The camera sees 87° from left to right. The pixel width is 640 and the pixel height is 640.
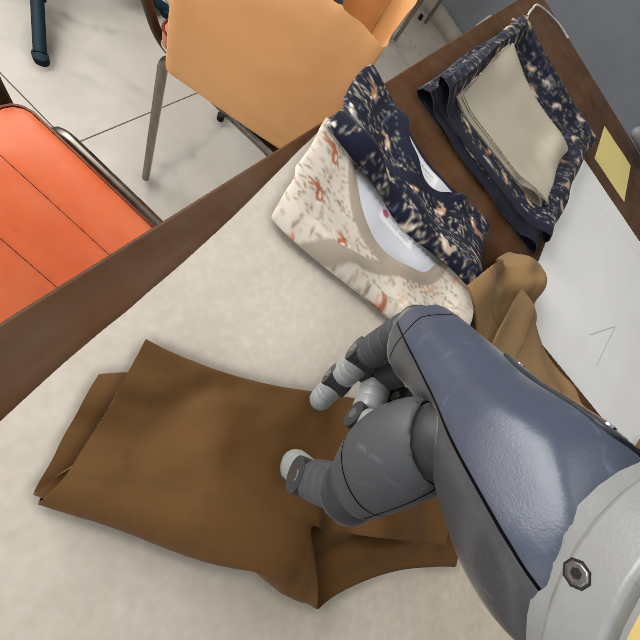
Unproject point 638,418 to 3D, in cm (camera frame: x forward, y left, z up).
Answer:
(45.7, -43.6, -13.5)

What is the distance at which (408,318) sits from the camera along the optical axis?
0.131 metres

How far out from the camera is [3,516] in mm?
146

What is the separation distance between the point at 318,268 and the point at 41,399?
182 millimetres

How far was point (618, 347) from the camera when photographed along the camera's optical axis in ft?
1.570

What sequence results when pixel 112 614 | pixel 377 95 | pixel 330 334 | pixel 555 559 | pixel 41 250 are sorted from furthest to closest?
pixel 41 250
pixel 377 95
pixel 330 334
pixel 112 614
pixel 555 559

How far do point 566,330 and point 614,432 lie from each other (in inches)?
16.91

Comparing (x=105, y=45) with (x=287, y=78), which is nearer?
(x=287, y=78)

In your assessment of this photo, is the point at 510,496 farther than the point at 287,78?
No

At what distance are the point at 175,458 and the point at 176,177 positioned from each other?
103.1 cm

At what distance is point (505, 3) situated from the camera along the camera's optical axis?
69.04 inches

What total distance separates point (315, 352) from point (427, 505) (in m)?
0.141

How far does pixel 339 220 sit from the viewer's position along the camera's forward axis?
0.876ft

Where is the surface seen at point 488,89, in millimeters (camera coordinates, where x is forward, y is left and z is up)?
(446, -225, 308)

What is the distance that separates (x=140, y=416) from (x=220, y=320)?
7.0 cm

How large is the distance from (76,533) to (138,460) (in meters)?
0.042

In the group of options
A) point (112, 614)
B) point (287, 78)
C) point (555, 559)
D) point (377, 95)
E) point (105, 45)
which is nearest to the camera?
point (555, 559)

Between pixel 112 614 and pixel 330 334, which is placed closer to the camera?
pixel 112 614

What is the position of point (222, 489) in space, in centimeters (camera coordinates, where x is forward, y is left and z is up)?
(17.0, 4.9, -8.6)

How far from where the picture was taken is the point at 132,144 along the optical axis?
37.74 inches

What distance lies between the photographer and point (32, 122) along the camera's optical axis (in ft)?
1.440

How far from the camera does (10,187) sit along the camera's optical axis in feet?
1.345

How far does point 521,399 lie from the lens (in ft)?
0.255
